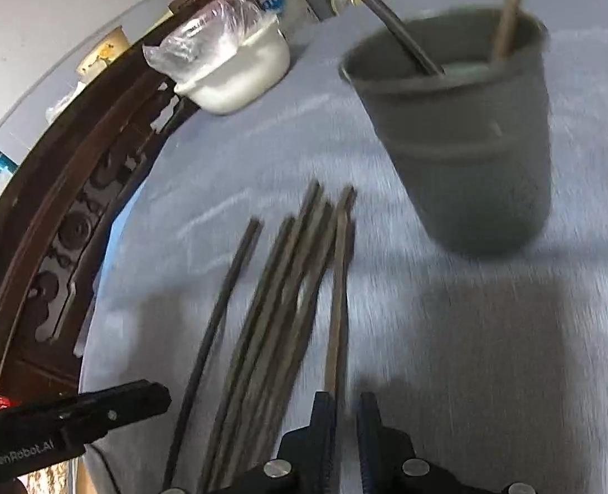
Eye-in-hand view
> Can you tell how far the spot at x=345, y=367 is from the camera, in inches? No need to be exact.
That's 6 in.
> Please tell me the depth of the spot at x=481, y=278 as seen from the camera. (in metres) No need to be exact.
0.14 m.
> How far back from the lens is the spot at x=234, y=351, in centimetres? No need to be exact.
It's 20 cm away.
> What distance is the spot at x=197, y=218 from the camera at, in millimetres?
Around 331 mm.
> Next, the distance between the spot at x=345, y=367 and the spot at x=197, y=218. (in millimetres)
232 mm or so.
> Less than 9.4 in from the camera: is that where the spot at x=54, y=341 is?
No.
